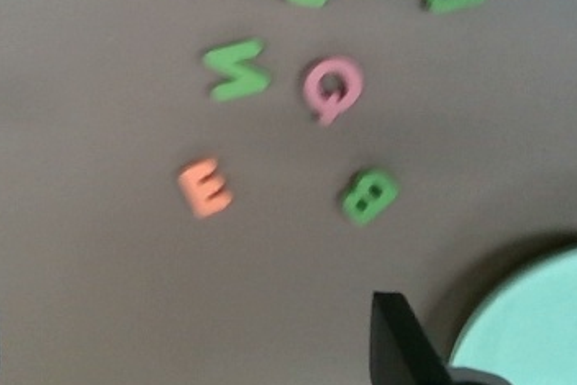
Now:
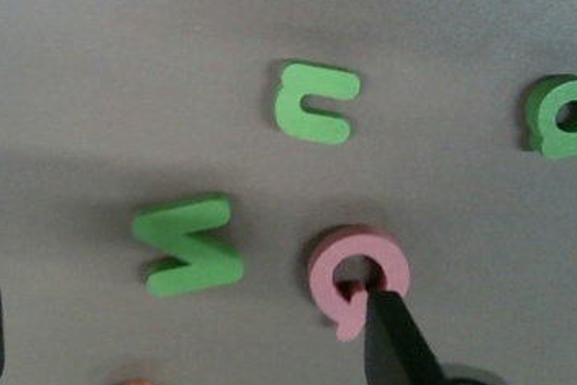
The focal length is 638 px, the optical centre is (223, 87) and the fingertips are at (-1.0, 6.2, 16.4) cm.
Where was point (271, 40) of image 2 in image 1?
out of view
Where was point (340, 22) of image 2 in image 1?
out of view
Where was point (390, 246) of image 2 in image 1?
[350, 66]
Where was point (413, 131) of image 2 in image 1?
out of view
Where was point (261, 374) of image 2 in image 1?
[278, 149]
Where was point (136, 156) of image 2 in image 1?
[205, 18]
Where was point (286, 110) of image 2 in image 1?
out of view
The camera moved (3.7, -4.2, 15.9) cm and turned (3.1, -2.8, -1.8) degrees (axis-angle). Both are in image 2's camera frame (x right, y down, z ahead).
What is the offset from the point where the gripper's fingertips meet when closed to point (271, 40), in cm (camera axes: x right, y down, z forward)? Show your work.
Match in image 1: out of view, so can't triangulate
Depth by eye: about 19.9 cm
Right of the camera = (x - centre x) * depth / focal length = (271 - 223) * 19.9 / 638 = 1.5 cm
Down from the camera = (y - centre y) * depth / focal length = (40 - 87) * 19.9 / 638 = -1.5 cm
Offset = (right, down, depth) - fingertips = (1.5, -1.5, 19.9) - (-1.0, 6.2, 16.4) = (2.5, -7.7, 3.5) cm
If I closed now, would that point be between the fingertips? no
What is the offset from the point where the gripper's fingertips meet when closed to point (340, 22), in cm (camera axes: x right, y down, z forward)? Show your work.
Match in image 1: out of view, so can't triangulate
Depth by eye: about 19.7 cm
Right of the camera = (x - centre x) * depth / focal length = (340 - 223) * 19.7 / 638 = 3.6 cm
Down from the camera = (y - centre y) * depth / focal length = (22 - 87) * 19.7 / 638 = -2.0 cm
Offset = (right, down, depth) - fingertips = (3.6, -2.0, 19.7) - (-1.0, 6.2, 16.4) = (4.6, -8.2, 3.3) cm
If I closed now, would that point be between the fingertips? no
